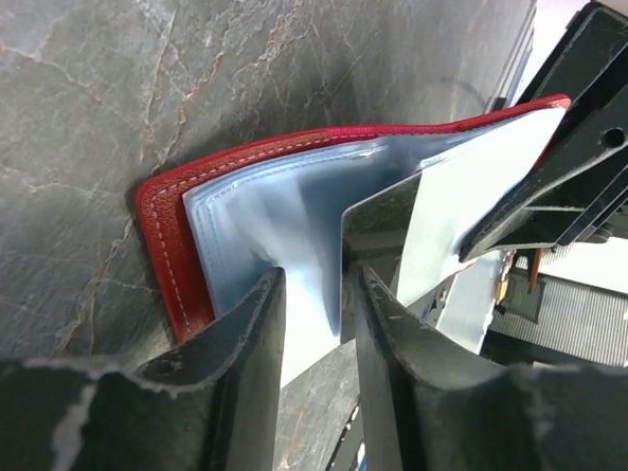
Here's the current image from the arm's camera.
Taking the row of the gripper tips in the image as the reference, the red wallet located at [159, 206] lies above it.
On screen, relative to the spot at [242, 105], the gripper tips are lower.
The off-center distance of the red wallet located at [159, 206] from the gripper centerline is 3.8 centimeters to the left.
